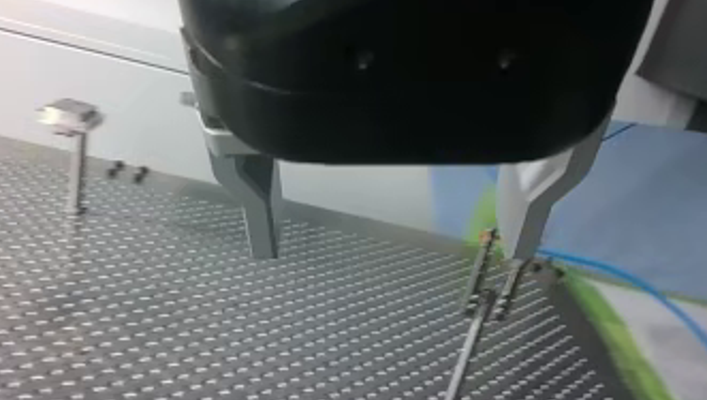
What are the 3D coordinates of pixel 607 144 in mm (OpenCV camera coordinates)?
(473, -103, 1228)

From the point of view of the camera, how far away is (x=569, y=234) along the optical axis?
3.334 feet

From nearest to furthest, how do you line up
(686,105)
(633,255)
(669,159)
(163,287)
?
(163,287) → (633,255) → (669,159) → (686,105)

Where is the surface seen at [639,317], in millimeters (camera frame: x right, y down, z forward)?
(335, 138, 765)

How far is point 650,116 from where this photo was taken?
1.47 meters

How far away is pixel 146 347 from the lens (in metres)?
0.48

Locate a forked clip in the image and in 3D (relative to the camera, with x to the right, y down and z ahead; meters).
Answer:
(477, 283), at (0.080, 0.054, 0.417)

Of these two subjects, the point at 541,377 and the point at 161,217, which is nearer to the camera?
the point at 541,377

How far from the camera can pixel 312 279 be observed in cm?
64.3

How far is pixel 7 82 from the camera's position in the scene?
1.20 metres

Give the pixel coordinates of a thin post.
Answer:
[458, 366]

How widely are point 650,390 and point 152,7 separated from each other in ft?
3.96

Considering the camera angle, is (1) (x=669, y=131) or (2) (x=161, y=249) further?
(1) (x=669, y=131)

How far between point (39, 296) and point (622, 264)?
2.621ft

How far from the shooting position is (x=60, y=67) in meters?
1.19

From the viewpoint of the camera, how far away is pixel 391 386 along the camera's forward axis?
1.686ft

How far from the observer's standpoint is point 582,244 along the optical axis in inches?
39.26

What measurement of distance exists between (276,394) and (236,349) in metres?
0.06

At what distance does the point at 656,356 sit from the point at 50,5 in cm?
129.9
